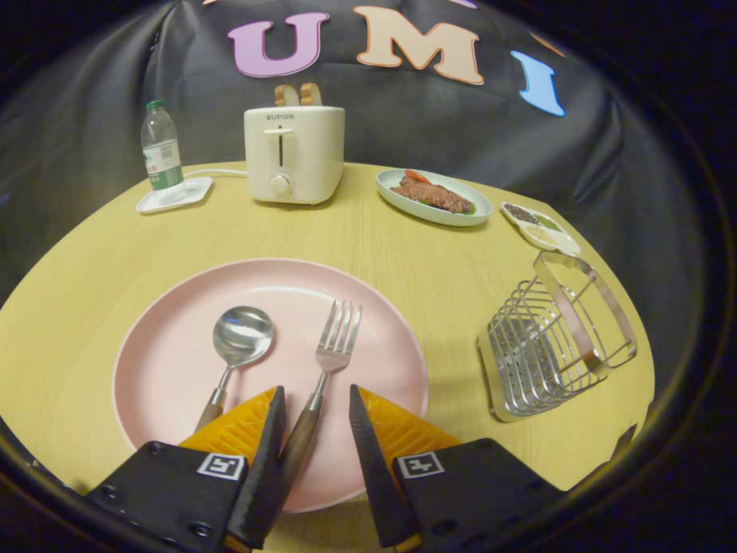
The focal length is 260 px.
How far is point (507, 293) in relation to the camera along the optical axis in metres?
0.271

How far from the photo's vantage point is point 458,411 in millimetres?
161

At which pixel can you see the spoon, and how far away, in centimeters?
(235, 353), 15.7 centimeters

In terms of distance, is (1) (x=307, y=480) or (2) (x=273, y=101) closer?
(1) (x=307, y=480)

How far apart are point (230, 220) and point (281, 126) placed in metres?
0.163

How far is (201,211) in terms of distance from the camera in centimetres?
32.9

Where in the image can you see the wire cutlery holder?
(552, 346)

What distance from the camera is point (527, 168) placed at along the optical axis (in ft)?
1.972

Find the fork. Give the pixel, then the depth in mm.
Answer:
[324, 366], 166 mm

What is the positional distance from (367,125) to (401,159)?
0.137 metres

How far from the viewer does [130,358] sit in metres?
0.112

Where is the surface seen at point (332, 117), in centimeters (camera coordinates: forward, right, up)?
(28.1, -3.7, 24.2)

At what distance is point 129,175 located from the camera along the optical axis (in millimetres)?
524

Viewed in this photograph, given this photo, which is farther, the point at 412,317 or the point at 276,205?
the point at 276,205

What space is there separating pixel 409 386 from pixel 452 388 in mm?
50

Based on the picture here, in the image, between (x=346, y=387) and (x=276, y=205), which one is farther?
(x=276, y=205)

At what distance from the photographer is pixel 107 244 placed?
9.62 inches

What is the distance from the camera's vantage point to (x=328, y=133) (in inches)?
11.44

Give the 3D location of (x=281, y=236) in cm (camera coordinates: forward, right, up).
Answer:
(29.5, -10.3, 5.6)

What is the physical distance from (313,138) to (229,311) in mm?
258

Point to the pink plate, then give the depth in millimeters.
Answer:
[185, 366], 142 millimeters
